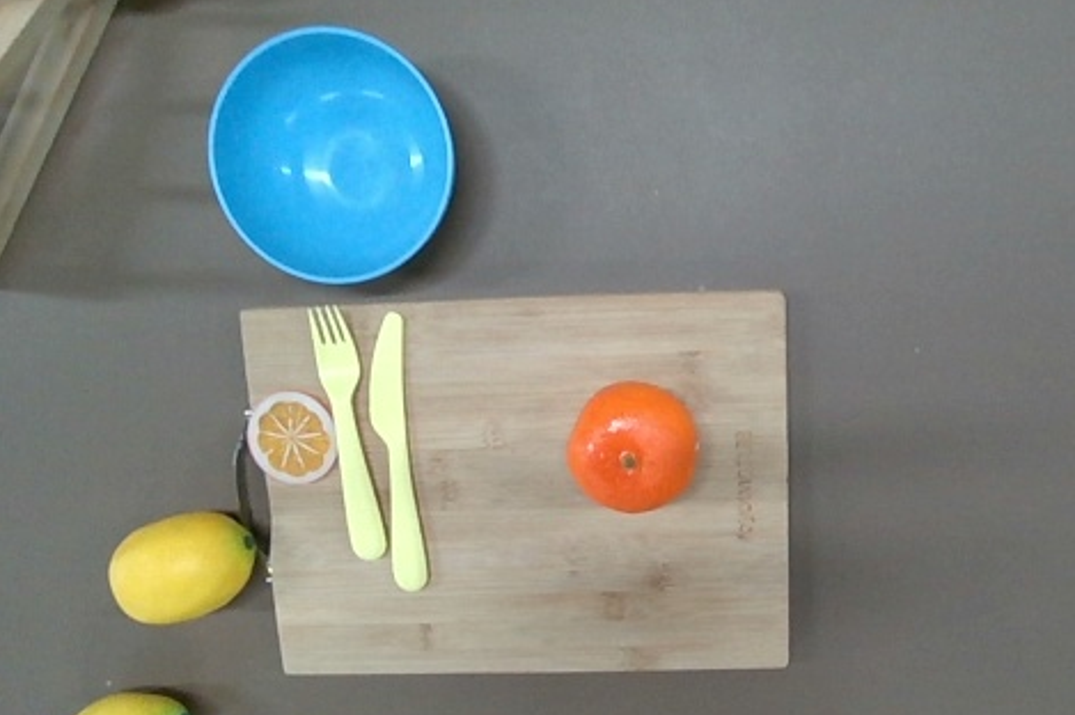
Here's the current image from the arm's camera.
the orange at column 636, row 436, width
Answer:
7.1cm
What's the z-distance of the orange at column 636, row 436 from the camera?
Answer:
47.9cm
